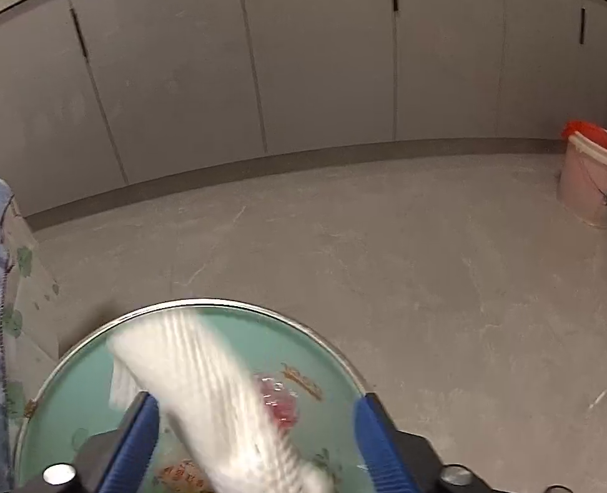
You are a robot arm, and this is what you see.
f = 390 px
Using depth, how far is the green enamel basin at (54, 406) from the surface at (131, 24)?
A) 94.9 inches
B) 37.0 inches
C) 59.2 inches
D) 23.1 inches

B)

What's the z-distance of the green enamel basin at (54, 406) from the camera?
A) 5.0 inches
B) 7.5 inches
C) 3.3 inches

B)

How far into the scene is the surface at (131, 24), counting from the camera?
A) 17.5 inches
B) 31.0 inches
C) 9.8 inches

B)

